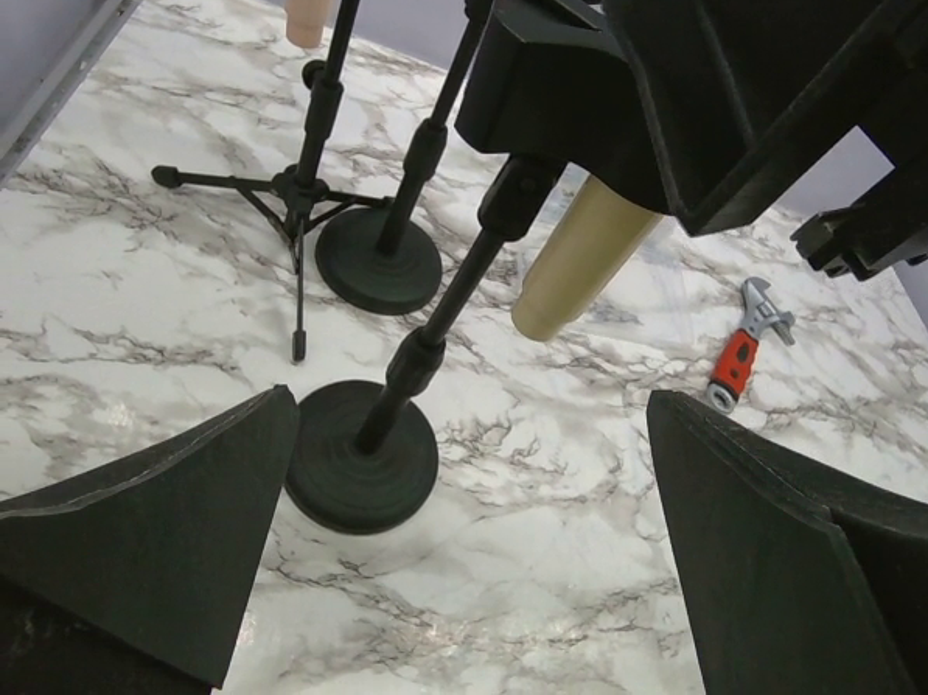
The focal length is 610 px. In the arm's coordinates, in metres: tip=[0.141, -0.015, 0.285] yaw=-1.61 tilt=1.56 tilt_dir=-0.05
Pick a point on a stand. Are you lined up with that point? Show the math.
Stand: pixel (364, 465)
Where the gripper would land if lowered vertically: (295, 640)
Gap right in the image: about 0.021 m
Gap up in the image: about 0.104 m
Image right, in the arm's axes = (cos(yaw), sin(yaw)) = (cos(-1.61), sin(-1.61)) = (-0.039, -0.999)
Image up, in the arm's axes = (-sin(yaw), cos(yaw)) = (0.999, -0.039)
Move = gap right * image right + gap up * image up = 0.021 * (-0.039, -0.999) + 0.104 * (0.999, -0.039) = (0.103, -0.025) m
Target = tip + move = (0.141, -0.015) + (0.103, -0.025) = (0.244, -0.040) m
Length of the move = sqrt(0.103^2 + (-0.025)^2) = 0.106 m
Lined up (within 0.02 m)? 0.106 >= 0.02, so no
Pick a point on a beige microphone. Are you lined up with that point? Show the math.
Beige microphone: pixel (602, 227)
Where the gripper would land if lowered vertically: (295, 640)
Gap right in the image: about 0.049 m
Gap up in the image: about 0.091 m
Image right, in the arm's axes = (cos(yaw), sin(yaw)) = (cos(-1.61), sin(-1.61)) = (-0.039, -0.999)
Image up, in the arm's axes = (-sin(yaw), cos(yaw)) = (0.999, -0.039)
Move = gap right * image right + gap up * image up = 0.049 * (-0.039, -0.999) + 0.091 * (0.999, -0.039) = (0.089, -0.053) m
Target = tip + move = (0.141, -0.015) + (0.089, -0.053) = (0.230, -0.068) m
Length of the move = sqrt(0.089^2 + (-0.053)^2) = 0.104 m
Lined up (within 0.02 m)? 0.104 >= 0.02, so no
